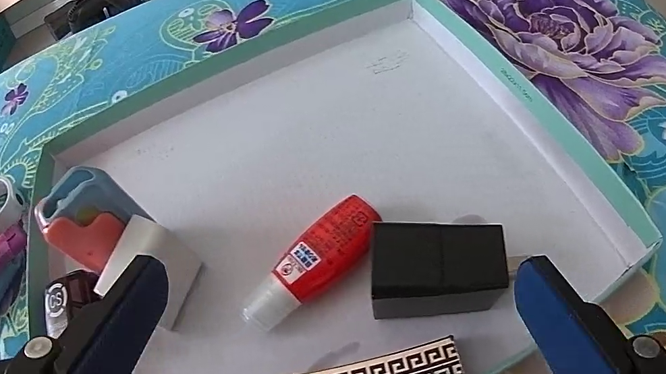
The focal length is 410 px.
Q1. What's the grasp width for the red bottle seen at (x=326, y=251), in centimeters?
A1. about 2.3cm

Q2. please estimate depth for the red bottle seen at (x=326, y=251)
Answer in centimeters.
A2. about 17.1cm

